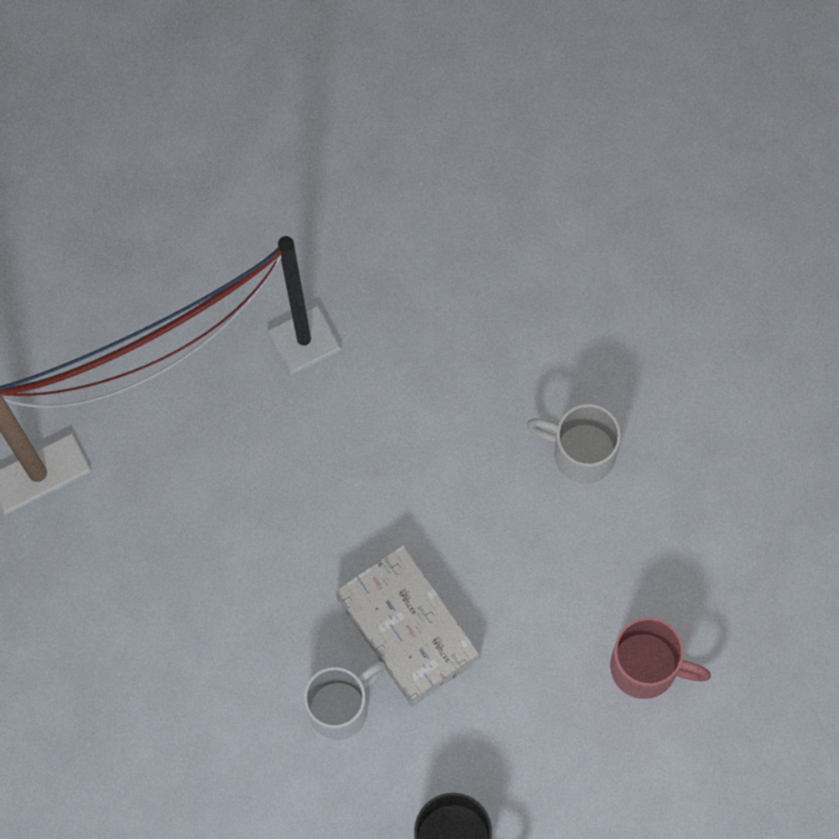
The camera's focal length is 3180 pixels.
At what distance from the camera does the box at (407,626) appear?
11.8 feet
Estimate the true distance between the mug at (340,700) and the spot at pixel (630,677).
1.1 feet
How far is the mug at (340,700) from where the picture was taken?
12.0 feet
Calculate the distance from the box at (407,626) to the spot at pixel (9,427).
1.7 feet
